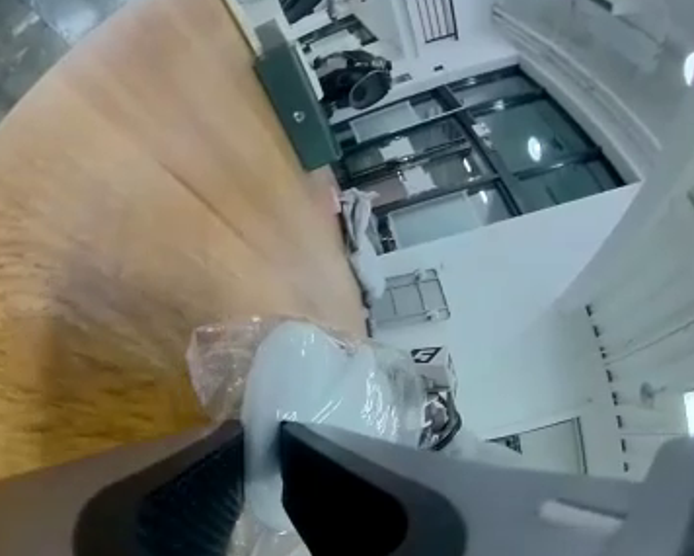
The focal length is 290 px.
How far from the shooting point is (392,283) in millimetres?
3535

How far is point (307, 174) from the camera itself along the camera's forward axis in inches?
24.07

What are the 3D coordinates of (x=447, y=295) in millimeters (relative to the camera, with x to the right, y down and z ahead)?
(1102, 189, 3307)

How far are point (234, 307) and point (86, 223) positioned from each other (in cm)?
12.4

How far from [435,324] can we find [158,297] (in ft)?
10.781

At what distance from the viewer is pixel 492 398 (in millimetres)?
2812

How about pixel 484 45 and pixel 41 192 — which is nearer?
pixel 41 192

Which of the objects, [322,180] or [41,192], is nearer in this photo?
[41,192]

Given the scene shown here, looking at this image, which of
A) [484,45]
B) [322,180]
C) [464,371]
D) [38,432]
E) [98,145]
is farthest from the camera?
[484,45]

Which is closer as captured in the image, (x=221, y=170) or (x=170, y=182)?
(x=170, y=182)

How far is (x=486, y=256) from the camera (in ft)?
11.095

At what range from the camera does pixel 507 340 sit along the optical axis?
2.993 meters

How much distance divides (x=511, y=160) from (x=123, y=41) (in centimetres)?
546.7

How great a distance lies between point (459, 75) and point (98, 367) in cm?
704.7

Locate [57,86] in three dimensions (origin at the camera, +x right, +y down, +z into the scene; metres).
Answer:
(-0.130, -0.096, 0.080)

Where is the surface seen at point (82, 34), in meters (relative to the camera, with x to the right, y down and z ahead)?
(-0.142, -0.150, 0.096)

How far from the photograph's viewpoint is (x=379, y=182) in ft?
16.202

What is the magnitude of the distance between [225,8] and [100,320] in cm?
58.9

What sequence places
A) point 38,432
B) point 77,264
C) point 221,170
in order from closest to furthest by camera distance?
point 38,432 → point 77,264 → point 221,170

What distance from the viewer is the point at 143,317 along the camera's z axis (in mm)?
115

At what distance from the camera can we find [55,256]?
2.95 inches

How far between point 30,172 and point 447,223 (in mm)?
4647

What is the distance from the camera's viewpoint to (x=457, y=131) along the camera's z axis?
494.3cm
